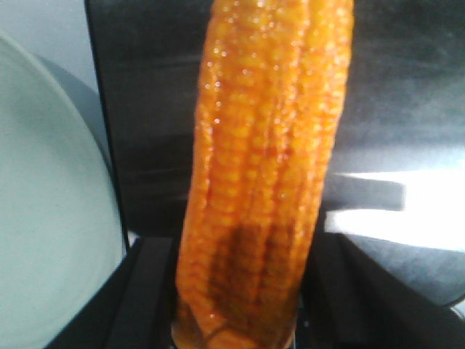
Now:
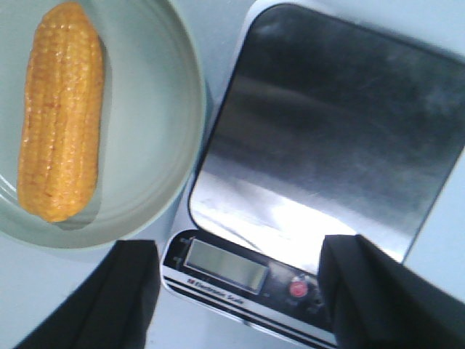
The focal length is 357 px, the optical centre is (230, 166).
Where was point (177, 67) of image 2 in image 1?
[55, 104]
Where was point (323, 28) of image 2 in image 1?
out of view
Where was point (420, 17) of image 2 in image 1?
out of view
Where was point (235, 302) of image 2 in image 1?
out of view
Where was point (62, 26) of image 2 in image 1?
out of view
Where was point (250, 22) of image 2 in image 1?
out of view
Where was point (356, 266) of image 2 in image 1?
on the gripper
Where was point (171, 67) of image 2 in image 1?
[47, 107]
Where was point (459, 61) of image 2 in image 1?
out of view
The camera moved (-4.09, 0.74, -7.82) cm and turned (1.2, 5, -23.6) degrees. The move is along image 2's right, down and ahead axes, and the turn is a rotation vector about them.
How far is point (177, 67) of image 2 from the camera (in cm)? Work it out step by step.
In image 1: (55, 104)
Lens distortion: small
Without the rotation = (55, 104) rotated by (-1.2, -5, 23.6) degrees = (57, 35)
Shift in x = 57 − 177 = -120 px
Pixels from centre = 57 − 230 = -173 px
Depth = (focal length × move right − pixels from centre × move ahead) / shift = (357 × (-4.09) − (-173) × (-7.82)) / (-120) = (-1460.13 − 1352.86) / (-120) = -2812.99 / (-120) = 23.4 cm
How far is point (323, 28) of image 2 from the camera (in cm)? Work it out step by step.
In image 1: out of view, so can't triangulate
Depth by eye ≈ 19.8 cm
